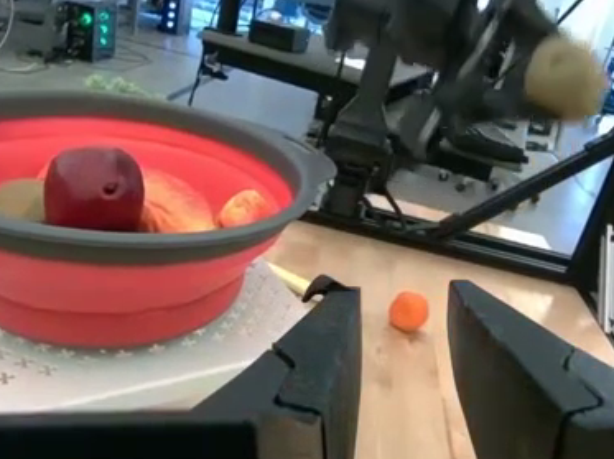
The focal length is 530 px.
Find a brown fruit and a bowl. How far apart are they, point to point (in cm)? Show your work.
Brown fruit: pixel (563, 74), depth ≈ 36.9 cm
Bowl: pixel (101, 287), depth ≈ 20.8 cm
Difference across the image ≈ 27.5 cm
Depth difference = 36.9 − 20.8 = 16.1 cm
Straight-line distance = √(difference across the image² + depth difference²) = √(27.5² + 16.1²) = 31.9 cm
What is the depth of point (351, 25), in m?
0.451
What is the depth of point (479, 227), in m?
0.890
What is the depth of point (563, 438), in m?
0.058
